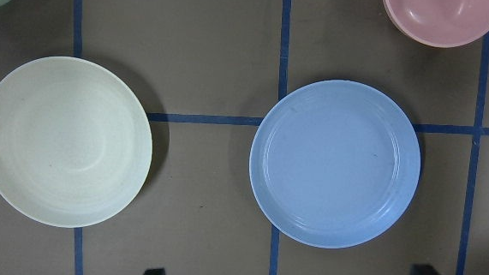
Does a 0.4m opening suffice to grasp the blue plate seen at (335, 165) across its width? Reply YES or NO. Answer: YES
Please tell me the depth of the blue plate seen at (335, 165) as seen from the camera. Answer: 19.3in
